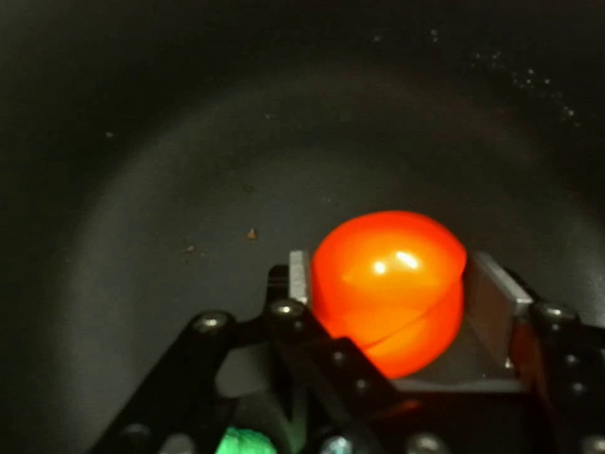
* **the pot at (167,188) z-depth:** 18.9 centimeters.
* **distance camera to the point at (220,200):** 19.5 centimeters.
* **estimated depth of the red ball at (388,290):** 15.0 centimeters.
